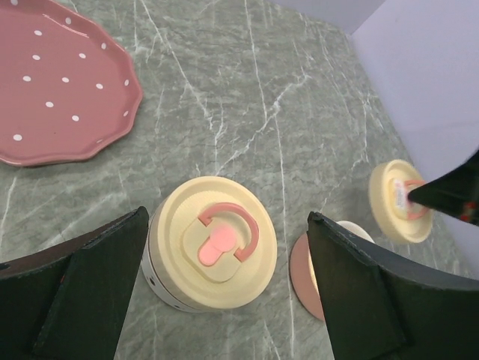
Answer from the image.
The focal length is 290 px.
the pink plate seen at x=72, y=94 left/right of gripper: left
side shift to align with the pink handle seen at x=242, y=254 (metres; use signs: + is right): 0.009
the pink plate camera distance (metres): 0.292
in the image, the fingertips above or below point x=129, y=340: above
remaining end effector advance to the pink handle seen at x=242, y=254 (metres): 0.032
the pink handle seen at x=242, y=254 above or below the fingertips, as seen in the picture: below
